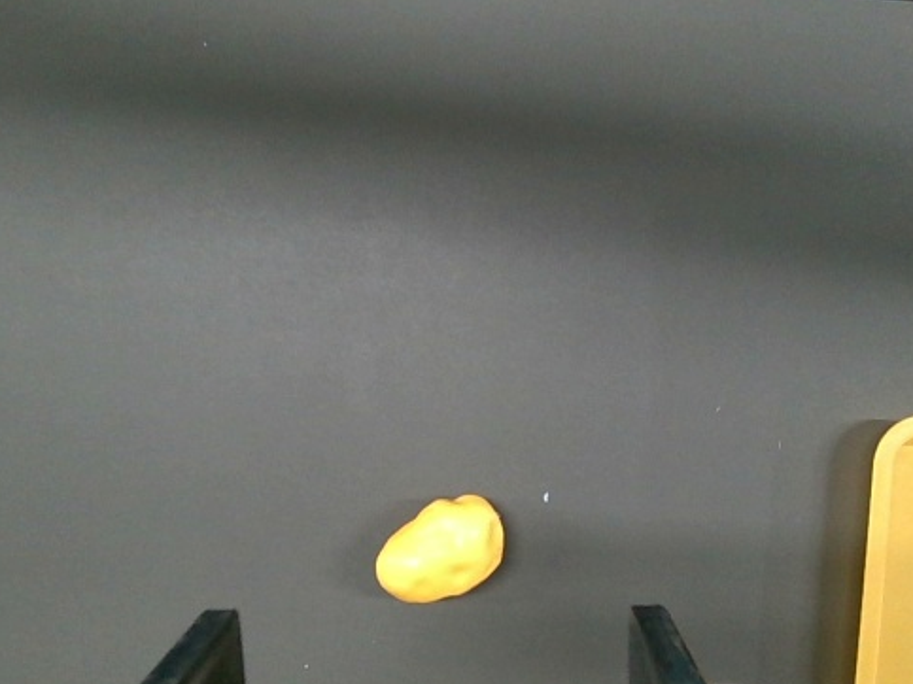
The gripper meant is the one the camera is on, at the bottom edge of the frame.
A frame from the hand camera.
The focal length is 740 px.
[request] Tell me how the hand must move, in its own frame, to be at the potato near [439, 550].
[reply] left: 21 mm, down: 80 mm, forward: 326 mm
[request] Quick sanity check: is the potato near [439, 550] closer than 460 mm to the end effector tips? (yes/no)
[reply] yes
